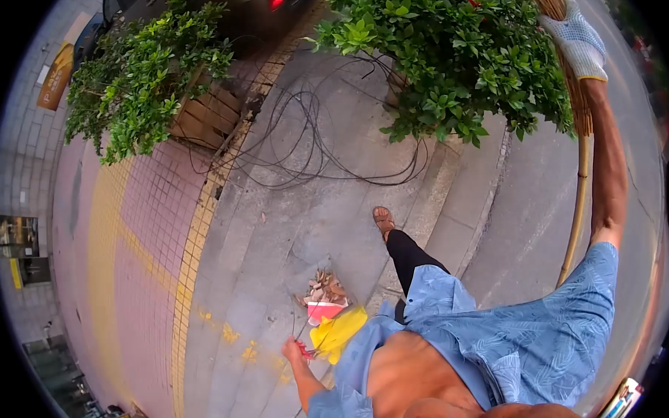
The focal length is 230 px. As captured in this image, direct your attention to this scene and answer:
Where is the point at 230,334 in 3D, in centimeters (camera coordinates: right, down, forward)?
(-87.5, 104.9, 156.4)

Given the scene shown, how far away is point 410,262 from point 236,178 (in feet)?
4.460

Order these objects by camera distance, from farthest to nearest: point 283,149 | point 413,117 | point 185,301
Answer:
point 185,301 → point 283,149 → point 413,117

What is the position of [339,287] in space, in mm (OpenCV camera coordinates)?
(26, 419, 1180)

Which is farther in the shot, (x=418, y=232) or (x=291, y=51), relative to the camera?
(x=291, y=51)

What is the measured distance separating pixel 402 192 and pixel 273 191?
853 millimetres

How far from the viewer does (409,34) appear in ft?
1.585

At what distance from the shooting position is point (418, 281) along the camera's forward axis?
25.62 inches

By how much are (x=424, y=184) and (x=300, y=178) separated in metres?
0.818

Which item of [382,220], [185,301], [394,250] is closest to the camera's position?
[394,250]

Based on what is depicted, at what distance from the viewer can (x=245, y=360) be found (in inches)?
61.13

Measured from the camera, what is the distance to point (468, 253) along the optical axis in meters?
1.399

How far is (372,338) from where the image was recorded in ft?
1.264

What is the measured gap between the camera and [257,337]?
1548 mm

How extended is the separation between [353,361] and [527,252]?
5.802 feet

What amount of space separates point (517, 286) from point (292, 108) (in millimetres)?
2214

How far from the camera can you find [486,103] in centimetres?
57.0

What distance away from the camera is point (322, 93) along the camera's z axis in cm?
149.4

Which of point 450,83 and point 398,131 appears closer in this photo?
point 450,83

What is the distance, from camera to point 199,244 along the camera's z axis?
1633 millimetres

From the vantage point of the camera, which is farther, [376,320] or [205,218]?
[205,218]

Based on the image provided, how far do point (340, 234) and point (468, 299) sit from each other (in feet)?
3.268

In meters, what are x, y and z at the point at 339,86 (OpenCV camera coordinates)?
(0.027, -0.878, 1.475)
